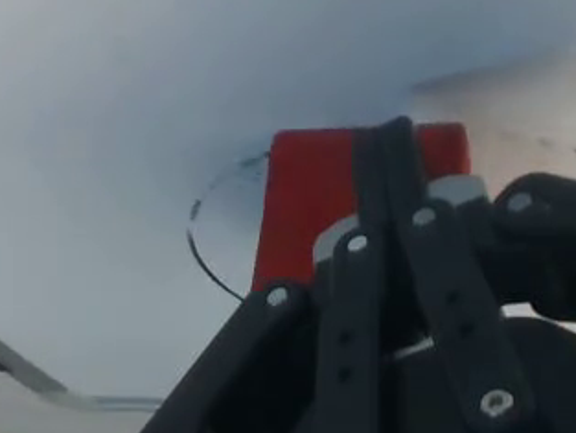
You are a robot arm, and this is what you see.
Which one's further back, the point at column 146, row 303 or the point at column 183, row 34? the point at column 146, row 303
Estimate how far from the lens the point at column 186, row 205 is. 0.331 meters
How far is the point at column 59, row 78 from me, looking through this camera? 0.280 meters
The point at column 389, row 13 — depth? 0.242 meters
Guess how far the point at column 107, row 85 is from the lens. 0.280 meters
